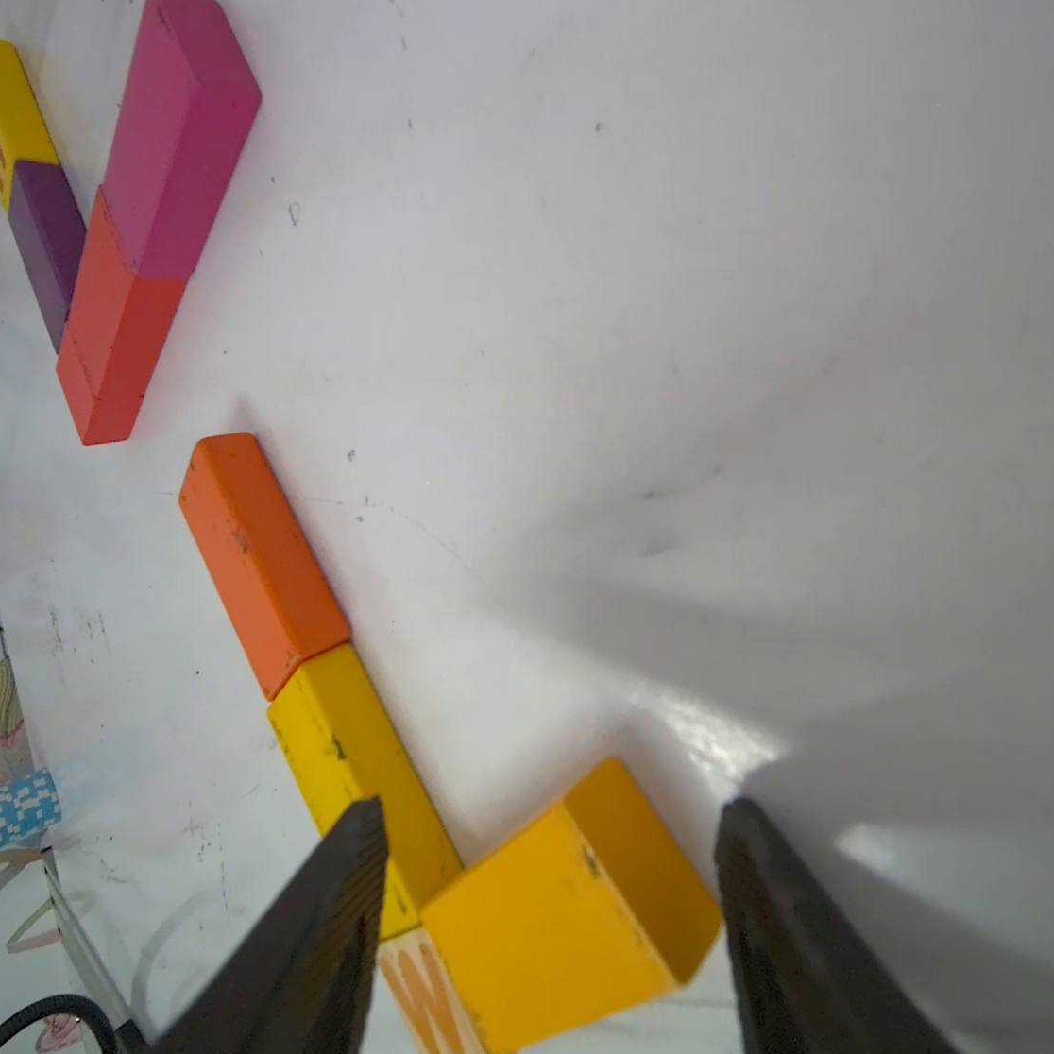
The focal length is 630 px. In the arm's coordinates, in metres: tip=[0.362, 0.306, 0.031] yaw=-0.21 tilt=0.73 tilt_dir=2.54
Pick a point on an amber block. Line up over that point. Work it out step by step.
Amber block: at (563, 911)
Where the gripper would land: (571, 826)
Offset right in the image: about -0.001 m
Offset up in the image: about -0.015 m
Image right, in the arm's axes = (cos(yaw), sin(yaw)) = (cos(-0.21), sin(-0.21)) = (0.978, -0.208)
Image up, in the arm's axes = (-sin(yaw), cos(yaw)) = (0.208, 0.978)
Move = offset right * image right + offset up * image up = -0.001 * (0.978, -0.208) + (-0.015) * (0.208, 0.978) = (-0.004, -0.014) m
Goal = tip + move = (0.362, 0.306) + (-0.004, -0.014) = (0.358, 0.292) m
Distance to move = sqrt((-0.004)^2 + (-0.014)^2) = 0.015 m
Lined up to begin with (within 0.02 m)? 0.015 < 0.02, so yes
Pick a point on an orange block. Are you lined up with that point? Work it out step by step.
Orange block: at (260, 557)
Where the gripper would land: (571, 826)
Offset right in the image: about -0.094 m
Offset up in the image: about 0.022 m
Image right, in the arm's axes = (cos(yaw), sin(yaw)) = (cos(-0.21), sin(-0.21)) = (0.978, -0.208)
Image up, in the arm's axes = (-sin(yaw), cos(yaw)) = (0.208, 0.978)
Move = offset right * image right + offset up * image up = -0.094 * (0.978, -0.208) + 0.022 * (0.208, 0.978) = (-0.087, 0.041) m
Goal = tip + move = (0.362, 0.306) + (-0.087, 0.041) = (0.275, 0.347) m
Distance to move = sqrt((-0.087)^2 + 0.041^2) = 0.096 m
Lined up (within 0.02 m)? 0.096 >= 0.02, so no
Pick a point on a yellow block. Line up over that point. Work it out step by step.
Yellow block: at (349, 755)
Where the gripper would land: (571, 826)
Offset right in the image: about -0.063 m
Offset up in the image: about -0.016 m (measured in the arm's xy plane; from this camera angle, the point appears above the landing spot)
Image right, in the arm's axes = (cos(yaw), sin(yaw)) = (cos(-0.21), sin(-0.21)) = (0.978, -0.208)
Image up, in the arm's axes = (-sin(yaw), cos(yaw)) = (0.208, 0.978)
Move = offset right * image right + offset up * image up = -0.063 * (0.978, -0.208) + (-0.016) * (0.208, 0.978) = (-0.065, -0.003) m
Goal = tip + move = (0.362, 0.306) + (-0.065, -0.003) = (0.297, 0.303) m
Distance to move = sqrt((-0.065)^2 + (-0.003)^2) = 0.065 m
Lined up to begin with (within 0.02 m)? 0.065 >= 0.02, so no
